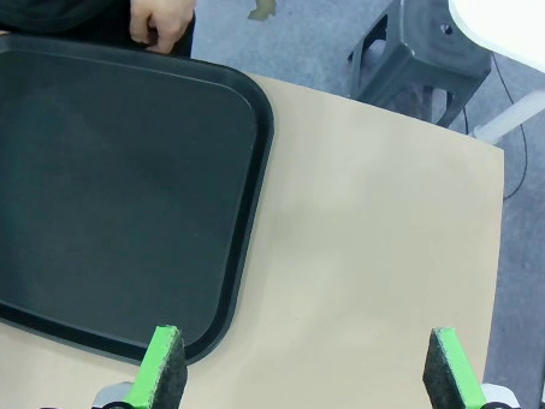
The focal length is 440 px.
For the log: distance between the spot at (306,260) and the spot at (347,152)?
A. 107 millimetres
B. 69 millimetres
A
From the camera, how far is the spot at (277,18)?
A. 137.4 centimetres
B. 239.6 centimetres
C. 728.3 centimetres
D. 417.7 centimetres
A
